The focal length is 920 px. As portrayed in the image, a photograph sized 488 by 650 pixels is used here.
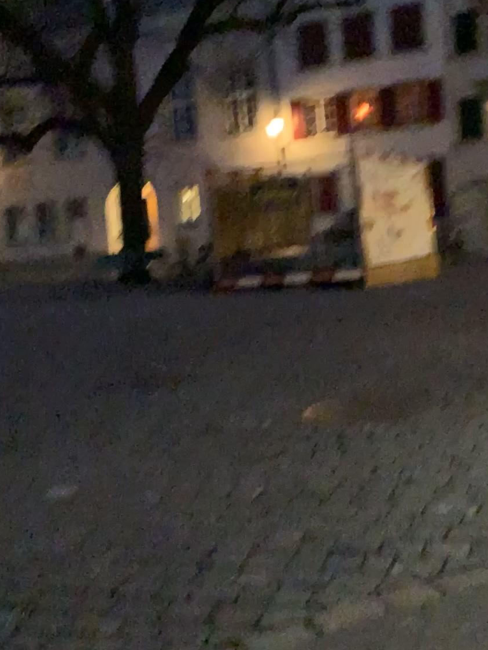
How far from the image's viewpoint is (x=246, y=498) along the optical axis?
3.75m

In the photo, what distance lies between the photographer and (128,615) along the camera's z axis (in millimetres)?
2854

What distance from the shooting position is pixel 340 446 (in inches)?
171

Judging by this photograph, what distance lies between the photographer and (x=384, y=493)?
3686 millimetres

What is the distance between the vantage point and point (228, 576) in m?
3.07

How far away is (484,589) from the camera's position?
2716 mm

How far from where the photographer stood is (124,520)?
3.63 metres

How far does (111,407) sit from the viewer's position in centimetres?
508

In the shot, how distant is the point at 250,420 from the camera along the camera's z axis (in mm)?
4728
